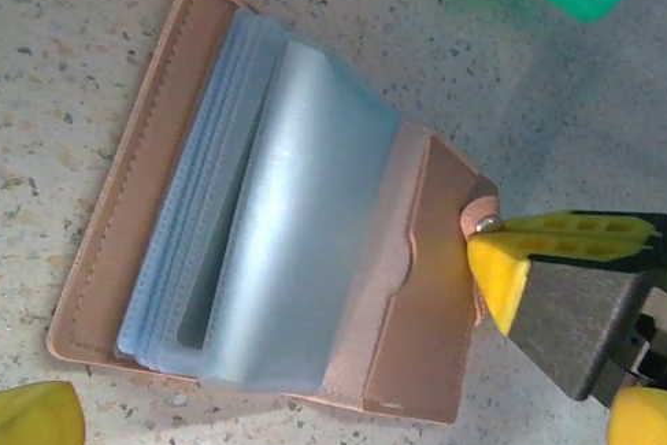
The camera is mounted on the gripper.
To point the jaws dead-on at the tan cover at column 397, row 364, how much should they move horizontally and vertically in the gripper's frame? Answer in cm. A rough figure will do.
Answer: right 2 cm and down 6 cm
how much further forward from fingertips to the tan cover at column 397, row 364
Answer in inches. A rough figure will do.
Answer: roughly 3 in
